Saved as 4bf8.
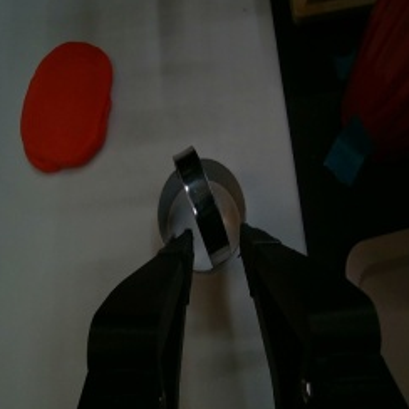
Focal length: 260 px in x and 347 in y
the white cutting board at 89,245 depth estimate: 0.19 meters.
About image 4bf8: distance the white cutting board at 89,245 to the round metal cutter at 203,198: 0.11 meters.
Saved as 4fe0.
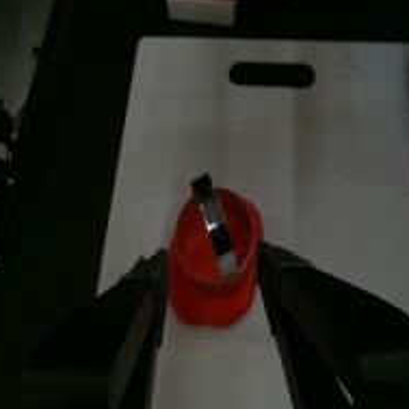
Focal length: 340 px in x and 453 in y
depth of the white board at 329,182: 0.28 meters.
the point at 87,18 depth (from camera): 0.37 meters.
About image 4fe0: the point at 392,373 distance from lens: 0.07 meters.
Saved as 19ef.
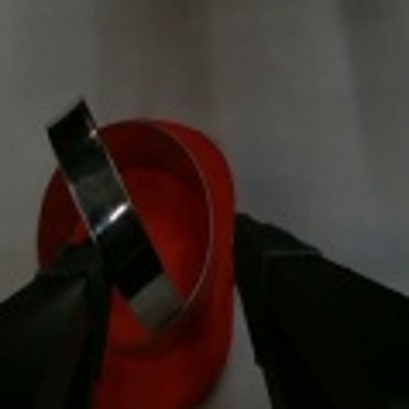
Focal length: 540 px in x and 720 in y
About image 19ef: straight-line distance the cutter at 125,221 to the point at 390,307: 0.07 meters.
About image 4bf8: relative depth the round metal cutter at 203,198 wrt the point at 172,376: 0.03 meters.
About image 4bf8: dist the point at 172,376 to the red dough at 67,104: 0.18 meters.
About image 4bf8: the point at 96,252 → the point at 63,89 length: 0.11 meters.
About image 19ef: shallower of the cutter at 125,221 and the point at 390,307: The point at 390,307.
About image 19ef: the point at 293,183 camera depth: 0.21 meters.
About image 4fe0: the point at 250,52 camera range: 0.33 meters.
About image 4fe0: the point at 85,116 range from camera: 0.33 meters.
